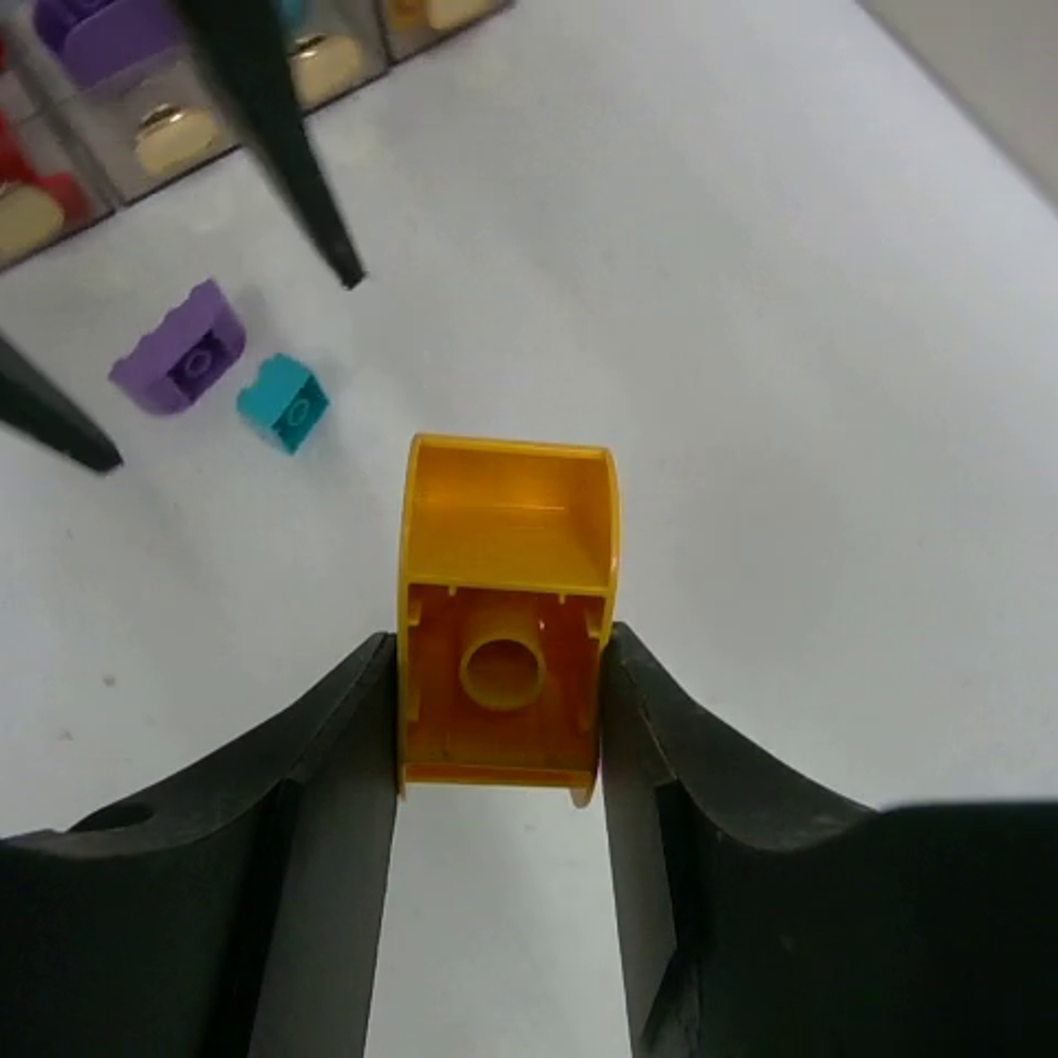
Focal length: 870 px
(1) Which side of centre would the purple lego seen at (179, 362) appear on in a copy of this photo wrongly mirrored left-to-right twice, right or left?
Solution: Left
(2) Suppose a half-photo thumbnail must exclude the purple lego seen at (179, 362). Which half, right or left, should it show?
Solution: Right
